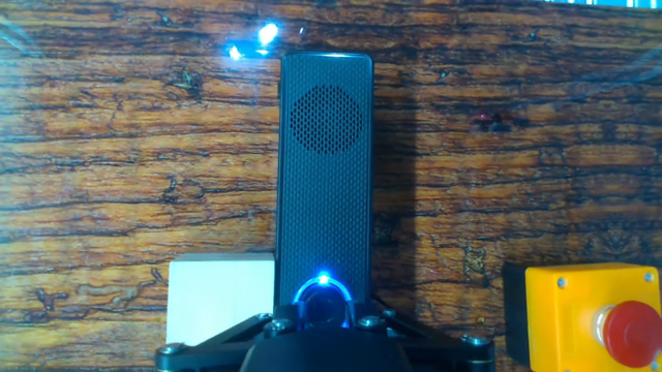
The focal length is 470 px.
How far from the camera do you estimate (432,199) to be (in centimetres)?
35.9

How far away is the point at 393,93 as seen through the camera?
1.179 feet

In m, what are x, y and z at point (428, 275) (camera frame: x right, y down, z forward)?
(0.072, 0.071, 0.354)

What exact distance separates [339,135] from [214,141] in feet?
0.325

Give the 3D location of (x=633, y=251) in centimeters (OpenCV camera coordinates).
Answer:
(24.6, 5.7, 38.6)

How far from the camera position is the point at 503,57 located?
37.7cm

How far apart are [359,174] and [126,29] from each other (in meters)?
0.195

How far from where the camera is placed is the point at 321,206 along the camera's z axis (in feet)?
0.939

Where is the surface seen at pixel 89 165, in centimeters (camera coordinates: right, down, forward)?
(-16.6, -1.1, 31.8)

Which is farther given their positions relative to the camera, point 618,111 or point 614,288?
point 618,111

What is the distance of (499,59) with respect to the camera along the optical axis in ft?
1.235

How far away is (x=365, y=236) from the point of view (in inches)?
11.29

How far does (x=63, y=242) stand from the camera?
0.312 m

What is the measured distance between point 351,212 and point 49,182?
0.203m

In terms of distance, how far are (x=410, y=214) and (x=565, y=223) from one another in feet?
0.425

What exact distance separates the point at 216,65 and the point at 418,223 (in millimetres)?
189

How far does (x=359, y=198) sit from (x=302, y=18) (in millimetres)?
153

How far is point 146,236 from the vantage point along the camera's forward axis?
0.321 meters

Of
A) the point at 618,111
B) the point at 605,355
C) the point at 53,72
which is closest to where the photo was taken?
the point at 605,355

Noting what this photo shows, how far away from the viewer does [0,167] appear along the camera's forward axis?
30.9 cm

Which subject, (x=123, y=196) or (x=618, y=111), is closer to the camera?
(x=123, y=196)

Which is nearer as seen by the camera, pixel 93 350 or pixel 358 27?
pixel 93 350

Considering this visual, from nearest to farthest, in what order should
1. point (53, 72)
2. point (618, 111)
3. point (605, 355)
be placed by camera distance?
point (605, 355) < point (53, 72) < point (618, 111)
